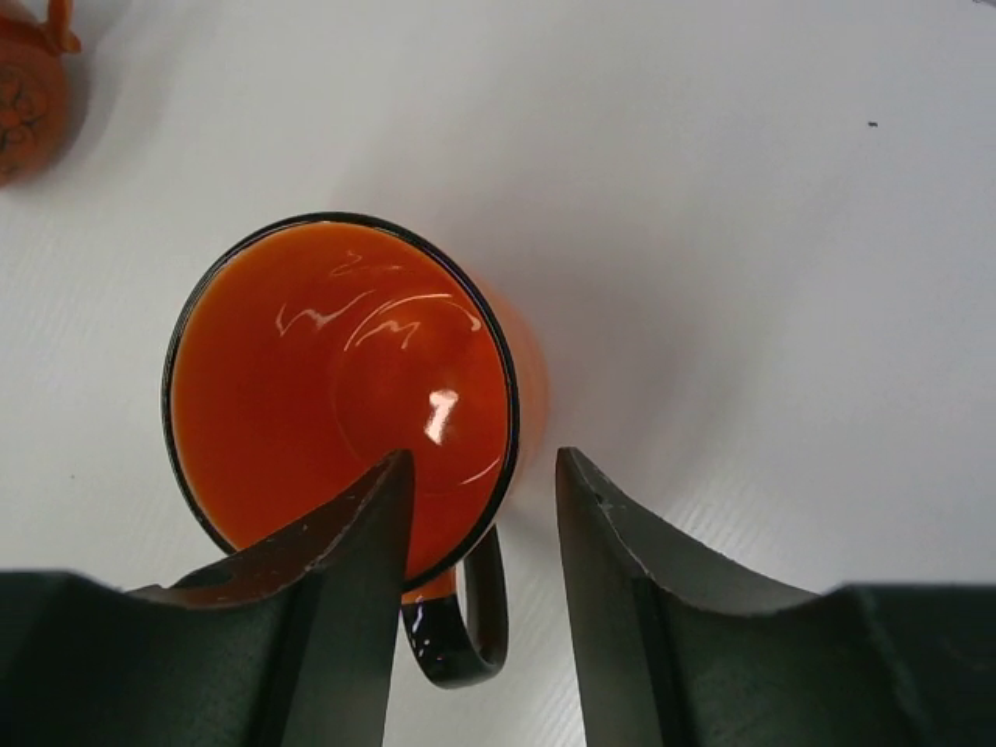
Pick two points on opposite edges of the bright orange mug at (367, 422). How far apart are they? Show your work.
Real span ≈ 8.5 cm
Endpoints: (184, 307), (499, 505)
Apparent span = √((499 − 184)² + (505 − 307)²) = 372 px
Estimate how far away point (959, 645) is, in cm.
3.2
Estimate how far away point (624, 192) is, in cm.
20.5
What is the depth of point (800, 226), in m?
0.195
